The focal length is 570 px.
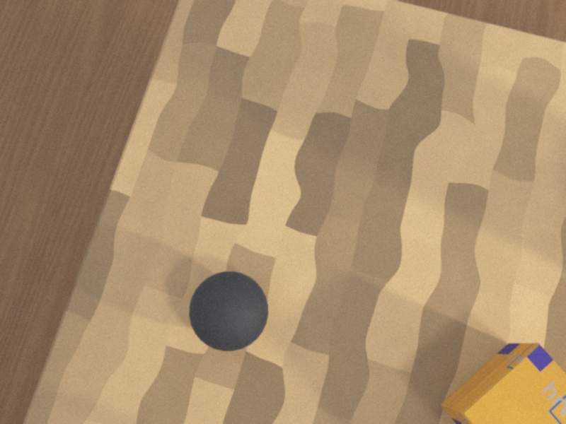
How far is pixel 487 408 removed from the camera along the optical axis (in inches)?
10.11

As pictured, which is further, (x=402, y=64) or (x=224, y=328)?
(x=402, y=64)

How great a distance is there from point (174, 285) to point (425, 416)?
14.9cm

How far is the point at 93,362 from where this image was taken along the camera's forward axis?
0.30 m

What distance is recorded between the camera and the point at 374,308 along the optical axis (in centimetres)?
30.5

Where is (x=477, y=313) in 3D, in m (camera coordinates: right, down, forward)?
(0.105, 0.055, 0.304)

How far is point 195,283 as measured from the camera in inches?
12.13

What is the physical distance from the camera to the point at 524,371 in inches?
10.25

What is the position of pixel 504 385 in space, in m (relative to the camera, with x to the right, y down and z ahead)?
(0.102, 0.080, 0.259)

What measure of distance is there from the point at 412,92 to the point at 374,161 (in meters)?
0.05

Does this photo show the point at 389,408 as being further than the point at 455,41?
No

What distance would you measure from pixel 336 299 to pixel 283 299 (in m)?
0.03

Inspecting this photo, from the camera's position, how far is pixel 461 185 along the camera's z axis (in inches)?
12.59

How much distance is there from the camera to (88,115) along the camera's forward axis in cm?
114.5

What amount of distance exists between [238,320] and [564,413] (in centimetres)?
15.4

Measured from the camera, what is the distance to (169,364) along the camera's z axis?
0.30 metres

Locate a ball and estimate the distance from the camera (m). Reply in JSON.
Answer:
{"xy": [228, 311], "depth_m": 0.265}

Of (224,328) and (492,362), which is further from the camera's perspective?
(492,362)
